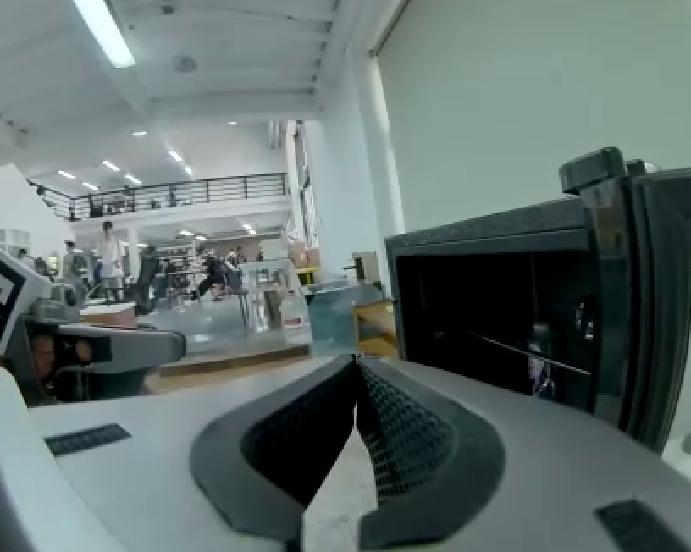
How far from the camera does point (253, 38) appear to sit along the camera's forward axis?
60.63 inches

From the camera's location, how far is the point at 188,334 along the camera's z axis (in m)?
2.971

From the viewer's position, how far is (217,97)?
2.248 m

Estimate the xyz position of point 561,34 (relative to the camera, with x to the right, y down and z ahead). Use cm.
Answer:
(72.3, -75.9, 43.3)

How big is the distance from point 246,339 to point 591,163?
3.013 metres

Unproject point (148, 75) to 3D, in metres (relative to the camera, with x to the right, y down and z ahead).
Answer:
(-1.977, -1.823, 1.633)

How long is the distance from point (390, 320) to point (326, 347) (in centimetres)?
58.8

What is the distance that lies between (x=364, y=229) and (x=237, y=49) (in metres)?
2.029

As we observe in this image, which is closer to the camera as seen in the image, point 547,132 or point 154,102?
point 547,132

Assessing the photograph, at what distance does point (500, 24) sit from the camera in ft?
2.004

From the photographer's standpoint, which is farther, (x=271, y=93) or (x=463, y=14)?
(x=271, y=93)

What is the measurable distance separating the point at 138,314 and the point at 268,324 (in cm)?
163.7

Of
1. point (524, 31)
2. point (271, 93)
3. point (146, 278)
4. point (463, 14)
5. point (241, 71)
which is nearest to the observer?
point (524, 31)

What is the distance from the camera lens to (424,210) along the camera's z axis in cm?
149.7

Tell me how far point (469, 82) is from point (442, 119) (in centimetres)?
26.4

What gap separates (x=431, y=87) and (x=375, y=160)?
2.149 feet

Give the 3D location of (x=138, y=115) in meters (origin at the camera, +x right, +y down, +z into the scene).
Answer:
(-2.346, -1.636, 2.015)

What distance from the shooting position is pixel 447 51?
0.928 meters

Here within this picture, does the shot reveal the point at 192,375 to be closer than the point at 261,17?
No

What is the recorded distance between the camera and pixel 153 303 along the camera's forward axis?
9.737 feet

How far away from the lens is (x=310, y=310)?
163.8cm

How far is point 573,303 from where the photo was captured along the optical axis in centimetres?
38.7

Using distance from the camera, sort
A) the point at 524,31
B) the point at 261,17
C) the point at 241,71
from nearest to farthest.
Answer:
the point at 524,31 → the point at 261,17 → the point at 241,71
